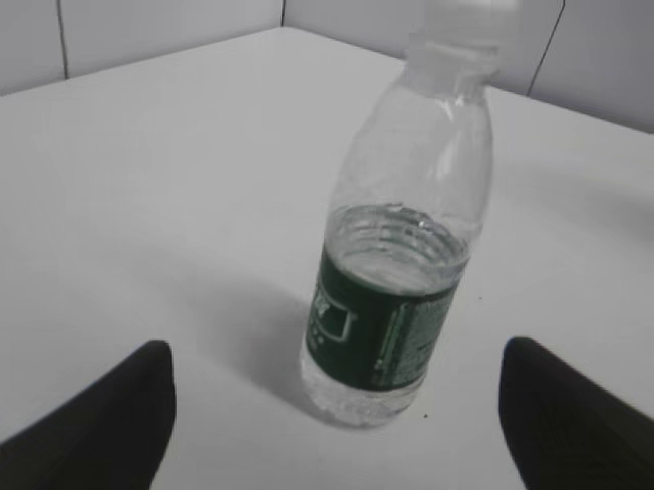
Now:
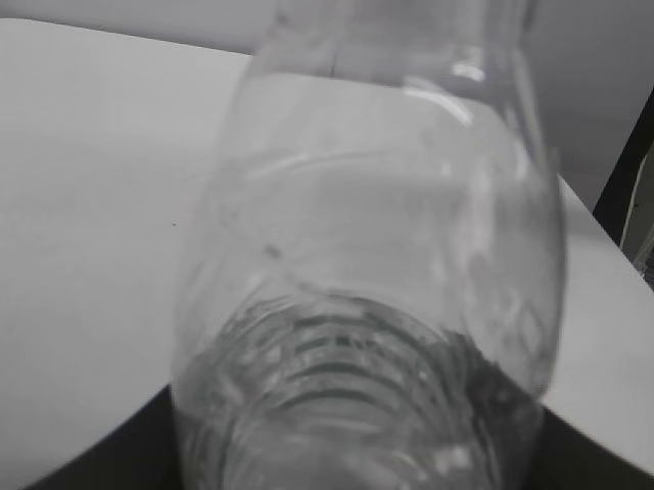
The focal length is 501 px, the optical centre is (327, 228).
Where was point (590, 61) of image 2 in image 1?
out of view
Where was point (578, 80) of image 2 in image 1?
out of view
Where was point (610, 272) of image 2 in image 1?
out of view
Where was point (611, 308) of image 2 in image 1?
out of view
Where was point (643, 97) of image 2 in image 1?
out of view
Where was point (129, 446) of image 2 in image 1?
on the gripper
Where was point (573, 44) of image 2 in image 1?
out of view
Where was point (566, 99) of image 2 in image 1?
out of view
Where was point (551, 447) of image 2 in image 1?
on the gripper
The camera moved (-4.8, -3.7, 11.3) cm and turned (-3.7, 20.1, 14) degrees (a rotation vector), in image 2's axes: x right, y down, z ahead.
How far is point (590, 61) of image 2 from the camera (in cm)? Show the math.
In image 1: out of view, so can't triangulate
Estimated depth: about 57.5 cm
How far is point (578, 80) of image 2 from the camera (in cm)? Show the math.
In image 1: out of view, so can't triangulate
Estimated depth: about 58.7 cm
